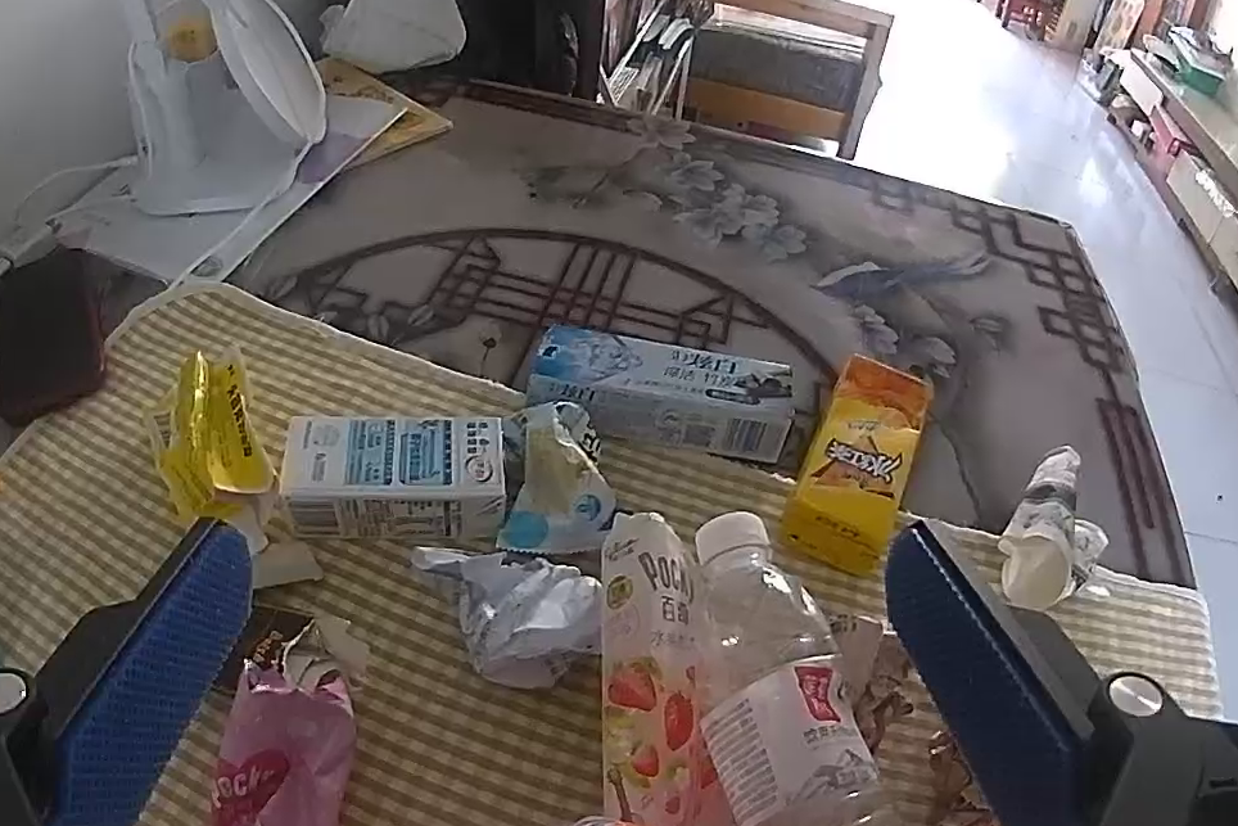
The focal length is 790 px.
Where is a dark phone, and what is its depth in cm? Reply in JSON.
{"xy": [44, 323], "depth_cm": 45.7}
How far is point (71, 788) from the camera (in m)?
0.058
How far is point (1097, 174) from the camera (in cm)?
267.0
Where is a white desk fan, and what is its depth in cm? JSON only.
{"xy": [222, 85], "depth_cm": 57.8}
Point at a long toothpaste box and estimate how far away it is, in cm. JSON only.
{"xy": [650, 393], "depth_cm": 42.8}
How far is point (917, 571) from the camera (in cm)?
9.9
